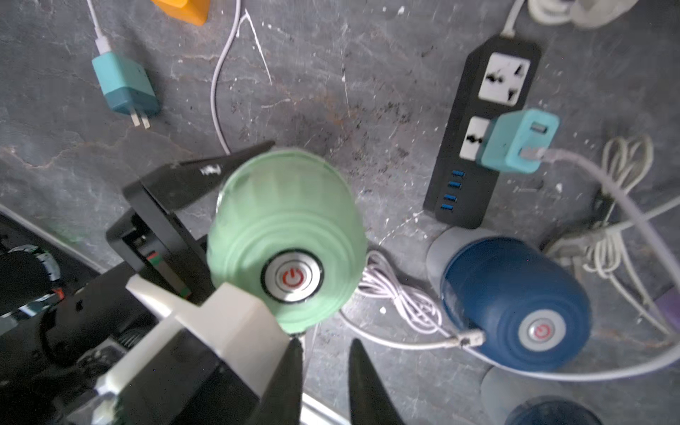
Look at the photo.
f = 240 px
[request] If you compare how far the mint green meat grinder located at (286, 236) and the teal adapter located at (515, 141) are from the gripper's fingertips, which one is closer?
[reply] the mint green meat grinder
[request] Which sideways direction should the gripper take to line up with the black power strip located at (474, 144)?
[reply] right
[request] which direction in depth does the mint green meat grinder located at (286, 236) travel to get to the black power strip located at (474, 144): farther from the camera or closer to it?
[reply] farther
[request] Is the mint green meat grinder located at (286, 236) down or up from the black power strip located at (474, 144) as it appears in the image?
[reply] down
